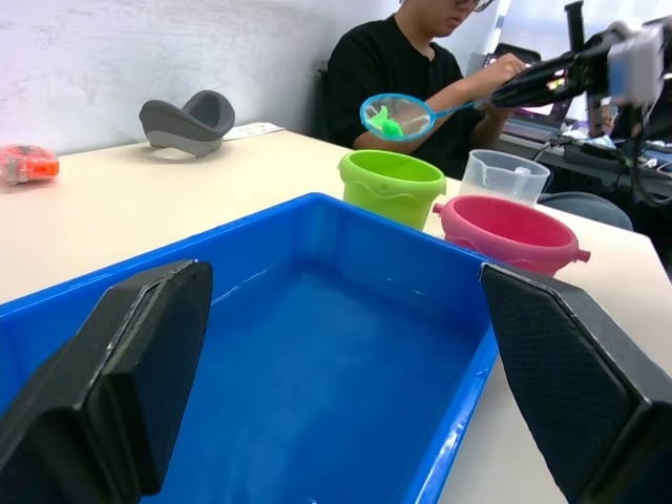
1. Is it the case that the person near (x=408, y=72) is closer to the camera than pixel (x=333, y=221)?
no
